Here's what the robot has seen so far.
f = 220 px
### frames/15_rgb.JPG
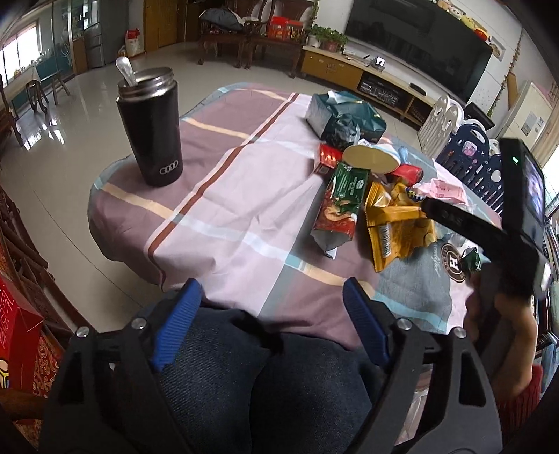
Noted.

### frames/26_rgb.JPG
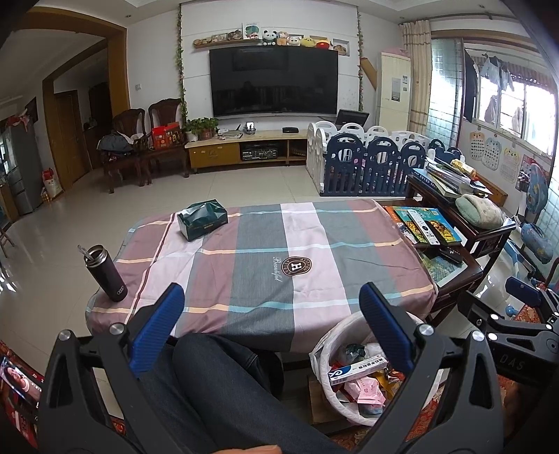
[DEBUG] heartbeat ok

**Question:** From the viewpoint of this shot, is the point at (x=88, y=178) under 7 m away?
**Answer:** Yes

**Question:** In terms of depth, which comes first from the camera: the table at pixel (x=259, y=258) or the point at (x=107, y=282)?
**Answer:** The point at (x=107, y=282)

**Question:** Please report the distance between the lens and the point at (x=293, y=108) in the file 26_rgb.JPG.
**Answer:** Approx. 2.538 m

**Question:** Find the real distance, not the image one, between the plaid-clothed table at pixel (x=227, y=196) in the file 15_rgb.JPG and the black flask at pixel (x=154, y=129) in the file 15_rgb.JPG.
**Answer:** Approx. 0.128 m

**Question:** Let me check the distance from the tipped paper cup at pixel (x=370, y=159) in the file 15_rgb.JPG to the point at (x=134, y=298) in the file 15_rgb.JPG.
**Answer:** Approx. 0.764 m

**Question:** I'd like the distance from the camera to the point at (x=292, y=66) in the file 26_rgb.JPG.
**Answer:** Approx. 2.194 m

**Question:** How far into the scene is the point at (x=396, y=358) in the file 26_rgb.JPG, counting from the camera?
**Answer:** Approx. 0.067 m

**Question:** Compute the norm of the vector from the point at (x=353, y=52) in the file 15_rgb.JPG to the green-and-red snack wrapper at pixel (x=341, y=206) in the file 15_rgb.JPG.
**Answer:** Approx. 2.593 m

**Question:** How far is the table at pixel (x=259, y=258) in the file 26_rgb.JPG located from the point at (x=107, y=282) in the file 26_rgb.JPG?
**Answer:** Approx. 0.426 m

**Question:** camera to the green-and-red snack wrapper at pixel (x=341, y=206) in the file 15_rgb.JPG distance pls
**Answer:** Approx. 0.243 m

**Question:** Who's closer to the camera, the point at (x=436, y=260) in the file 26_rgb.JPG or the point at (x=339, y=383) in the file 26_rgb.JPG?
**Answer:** The point at (x=339, y=383) in the file 26_rgb.JPG

